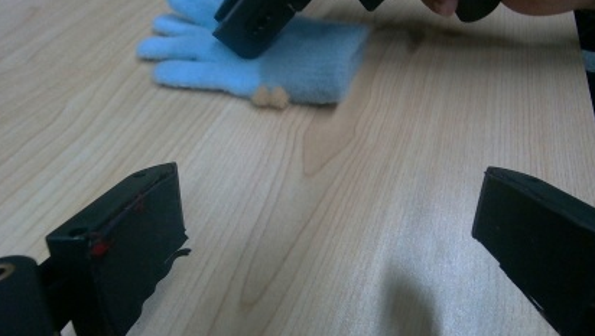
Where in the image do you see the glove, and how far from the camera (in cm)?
(311, 62), 15.6 cm

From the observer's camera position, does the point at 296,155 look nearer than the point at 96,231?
No

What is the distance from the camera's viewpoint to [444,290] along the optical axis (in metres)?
0.111

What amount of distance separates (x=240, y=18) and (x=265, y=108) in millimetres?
46

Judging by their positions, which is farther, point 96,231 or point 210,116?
point 210,116

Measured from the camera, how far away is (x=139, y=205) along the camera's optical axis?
6.9 cm

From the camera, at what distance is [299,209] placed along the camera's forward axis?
0.422ft

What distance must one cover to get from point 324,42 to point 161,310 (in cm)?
14.3

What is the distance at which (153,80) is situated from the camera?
0.174m

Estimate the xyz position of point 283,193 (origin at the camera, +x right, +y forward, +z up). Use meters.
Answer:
(-0.006, 0.133, -0.011)

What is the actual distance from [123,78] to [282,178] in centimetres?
11.2

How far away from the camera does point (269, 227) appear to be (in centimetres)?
12.4

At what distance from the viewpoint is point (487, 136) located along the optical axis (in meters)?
0.155

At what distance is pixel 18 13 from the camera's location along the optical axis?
0.694 feet

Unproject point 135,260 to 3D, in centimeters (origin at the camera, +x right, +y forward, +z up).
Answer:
(-3.5, 6.8, -2.0)

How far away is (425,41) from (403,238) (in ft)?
0.471

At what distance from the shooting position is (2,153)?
0.142 meters

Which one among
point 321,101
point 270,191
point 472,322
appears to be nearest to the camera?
point 472,322
